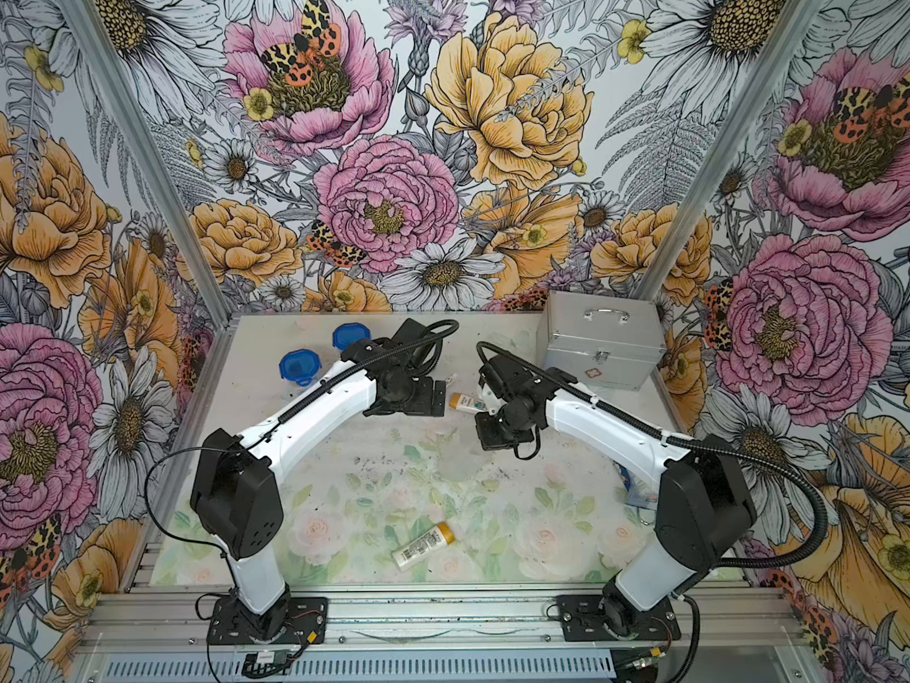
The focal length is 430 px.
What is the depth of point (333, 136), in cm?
90.0
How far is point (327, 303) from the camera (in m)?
1.254
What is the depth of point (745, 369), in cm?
87.2
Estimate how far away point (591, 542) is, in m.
0.851
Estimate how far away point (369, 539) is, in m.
0.844
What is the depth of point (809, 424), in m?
0.733
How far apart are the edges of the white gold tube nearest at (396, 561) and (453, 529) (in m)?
0.123
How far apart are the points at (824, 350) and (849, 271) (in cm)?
12.7
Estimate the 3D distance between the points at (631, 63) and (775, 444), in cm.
75.4
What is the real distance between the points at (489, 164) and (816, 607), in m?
1.001
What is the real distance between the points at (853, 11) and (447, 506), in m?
1.050
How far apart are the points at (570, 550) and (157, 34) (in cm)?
121.3
